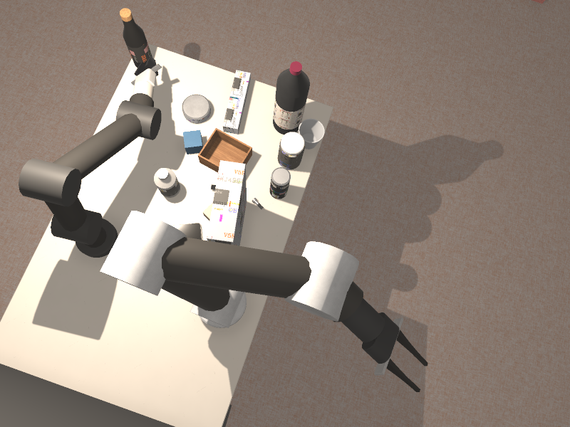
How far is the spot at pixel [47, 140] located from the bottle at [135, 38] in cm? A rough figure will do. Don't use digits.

One hundred eleven centimetres.

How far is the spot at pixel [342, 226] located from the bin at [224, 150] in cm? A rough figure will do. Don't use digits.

Ninety-two centimetres.

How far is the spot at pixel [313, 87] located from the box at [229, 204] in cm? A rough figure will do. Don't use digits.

One hundred forty-six centimetres.

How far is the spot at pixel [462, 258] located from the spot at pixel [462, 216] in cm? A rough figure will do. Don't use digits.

Twenty centimetres.

